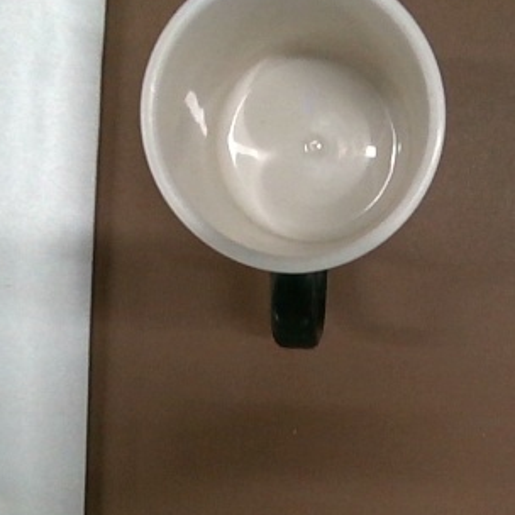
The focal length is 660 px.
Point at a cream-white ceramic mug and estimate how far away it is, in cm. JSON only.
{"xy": [292, 116], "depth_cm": 28.3}
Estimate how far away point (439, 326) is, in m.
0.29
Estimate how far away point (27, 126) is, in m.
0.29
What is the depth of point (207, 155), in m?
0.27
